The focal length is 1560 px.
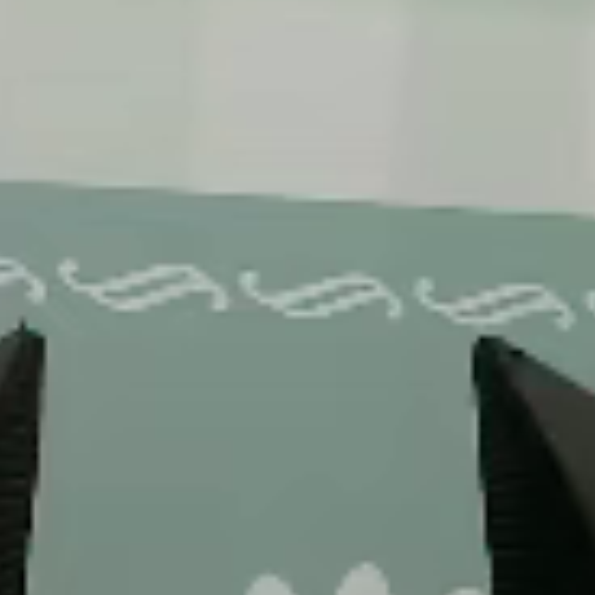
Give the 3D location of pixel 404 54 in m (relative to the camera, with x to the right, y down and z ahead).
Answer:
(0.021, -0.048, 0.304)

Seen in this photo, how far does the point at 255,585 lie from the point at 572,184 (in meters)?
0.101

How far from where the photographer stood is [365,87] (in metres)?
0.304

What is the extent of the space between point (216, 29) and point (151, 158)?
0.028 meters

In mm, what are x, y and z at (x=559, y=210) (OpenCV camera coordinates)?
(52, -18, 312)

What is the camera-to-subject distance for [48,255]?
0.297 meters

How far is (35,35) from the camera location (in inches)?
11.54

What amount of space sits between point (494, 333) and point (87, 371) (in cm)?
8.1

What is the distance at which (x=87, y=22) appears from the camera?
0.294 meters

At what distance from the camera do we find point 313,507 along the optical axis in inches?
12.17

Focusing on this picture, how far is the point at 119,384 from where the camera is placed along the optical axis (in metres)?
0.301

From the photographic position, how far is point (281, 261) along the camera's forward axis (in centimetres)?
30.4

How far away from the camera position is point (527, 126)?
1.015 ft

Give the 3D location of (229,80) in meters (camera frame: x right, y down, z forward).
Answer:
(-0.013, -0.042, 0.299)

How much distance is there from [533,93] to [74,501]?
0.120m

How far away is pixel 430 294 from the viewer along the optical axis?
0.309m

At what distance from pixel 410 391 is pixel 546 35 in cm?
7.6

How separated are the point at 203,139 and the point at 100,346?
0.146ft
